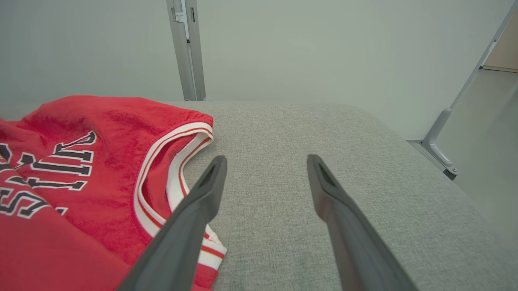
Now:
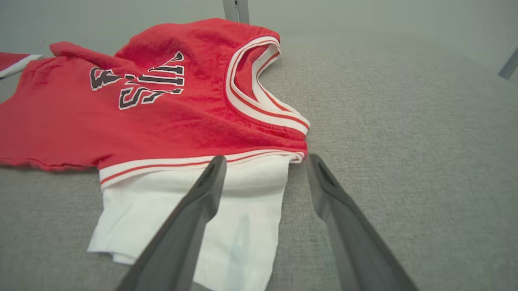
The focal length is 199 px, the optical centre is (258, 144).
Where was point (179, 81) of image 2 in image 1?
[85, 170]
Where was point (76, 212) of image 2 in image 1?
out of view
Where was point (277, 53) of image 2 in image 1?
[208, 138]
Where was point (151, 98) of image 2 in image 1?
[29, 212]
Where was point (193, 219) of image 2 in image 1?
on the gripper
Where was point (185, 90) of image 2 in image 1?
[88, 184]
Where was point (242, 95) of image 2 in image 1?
[148, 209]
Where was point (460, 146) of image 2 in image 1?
hidden
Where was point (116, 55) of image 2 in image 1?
[22, 122]
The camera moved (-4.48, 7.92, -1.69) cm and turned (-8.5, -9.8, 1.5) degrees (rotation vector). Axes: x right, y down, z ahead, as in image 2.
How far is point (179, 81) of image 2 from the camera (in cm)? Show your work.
In image 1: (85, 170)
Lens distortion: too large to triangulate
Depth by eye ≈ 25.3 cm
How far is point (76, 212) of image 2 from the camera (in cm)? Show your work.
In image 1: out of view, so can't triangulate
Depth by eye ≈ 15.3 cm
